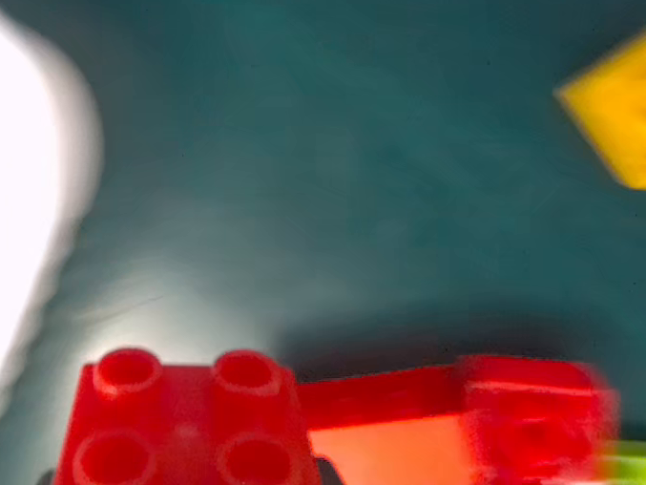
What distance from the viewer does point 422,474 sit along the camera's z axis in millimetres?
206

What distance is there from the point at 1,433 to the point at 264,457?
7.72 inches

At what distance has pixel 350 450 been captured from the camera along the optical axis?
20.2cm

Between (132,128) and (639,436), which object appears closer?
(132,128)

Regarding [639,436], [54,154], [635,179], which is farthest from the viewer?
[639,436]

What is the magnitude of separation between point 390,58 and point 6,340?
139mm

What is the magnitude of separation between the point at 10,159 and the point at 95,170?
0.107 ft

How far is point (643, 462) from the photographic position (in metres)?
0.225

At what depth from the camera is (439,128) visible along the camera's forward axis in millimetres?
212

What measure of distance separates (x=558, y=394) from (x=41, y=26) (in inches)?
7.65

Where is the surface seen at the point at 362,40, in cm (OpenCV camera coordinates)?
(1.1, -6.1, 20.6)

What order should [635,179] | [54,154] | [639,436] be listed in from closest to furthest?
[54,154] → [635,179] → [639,436]

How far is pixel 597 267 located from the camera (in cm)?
22.2

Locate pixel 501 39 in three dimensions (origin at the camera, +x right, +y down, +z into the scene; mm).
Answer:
(51, -59, 207)

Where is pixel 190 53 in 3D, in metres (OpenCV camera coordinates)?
(-0.045, -0.060, 0.207)

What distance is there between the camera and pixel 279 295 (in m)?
0.224

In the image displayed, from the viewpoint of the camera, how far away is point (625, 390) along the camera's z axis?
0.755 ft

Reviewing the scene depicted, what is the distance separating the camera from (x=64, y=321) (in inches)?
8.93

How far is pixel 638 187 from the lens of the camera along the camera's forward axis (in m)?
0.206

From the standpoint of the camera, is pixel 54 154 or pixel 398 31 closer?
pixel 54 154
